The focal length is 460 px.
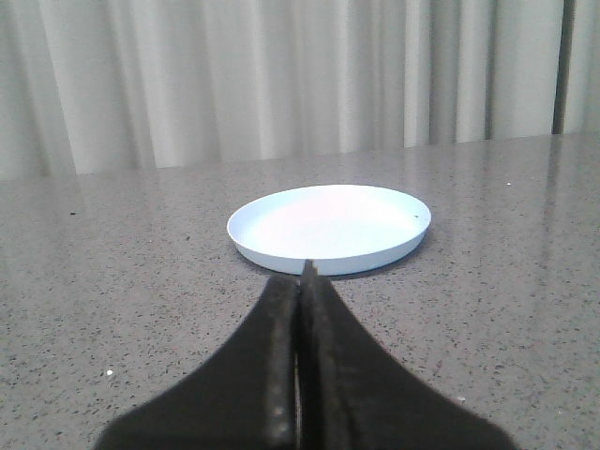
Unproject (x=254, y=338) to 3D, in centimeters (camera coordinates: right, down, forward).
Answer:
(-0.9, 2.5, 8.5)

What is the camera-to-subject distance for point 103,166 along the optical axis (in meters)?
0.75

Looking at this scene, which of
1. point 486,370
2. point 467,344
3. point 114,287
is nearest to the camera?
point 486,370

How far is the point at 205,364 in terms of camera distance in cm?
7.6

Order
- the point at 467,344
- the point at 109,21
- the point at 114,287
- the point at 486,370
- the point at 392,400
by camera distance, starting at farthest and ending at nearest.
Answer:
the point at 109,21
the point at 114,287
the point at 467,344
the point at 486,370
the point at 392,400

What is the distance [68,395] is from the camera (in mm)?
252

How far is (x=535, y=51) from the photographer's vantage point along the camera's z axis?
28.70 inches

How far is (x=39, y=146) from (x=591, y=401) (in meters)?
0.78

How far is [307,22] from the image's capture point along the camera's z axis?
702 millimetres

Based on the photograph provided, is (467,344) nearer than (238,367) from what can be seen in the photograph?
No

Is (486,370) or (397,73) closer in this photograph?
(486,370)

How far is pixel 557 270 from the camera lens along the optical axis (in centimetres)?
33.7

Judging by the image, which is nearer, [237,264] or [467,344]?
[467,344]

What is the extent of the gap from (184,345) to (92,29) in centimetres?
57.5

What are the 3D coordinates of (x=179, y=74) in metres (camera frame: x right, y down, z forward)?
(-0.185, -0.198, 0.703)

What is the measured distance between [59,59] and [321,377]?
74.3 cm

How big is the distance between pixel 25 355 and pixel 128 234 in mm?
197

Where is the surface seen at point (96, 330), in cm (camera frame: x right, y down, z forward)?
(-13.7, 8.4, 31.0)

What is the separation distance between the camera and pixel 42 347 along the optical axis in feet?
0.97

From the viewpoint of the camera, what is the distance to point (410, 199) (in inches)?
17.93

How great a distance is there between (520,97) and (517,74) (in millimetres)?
37

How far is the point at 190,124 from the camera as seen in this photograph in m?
0.73

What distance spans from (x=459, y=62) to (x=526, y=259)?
471mm
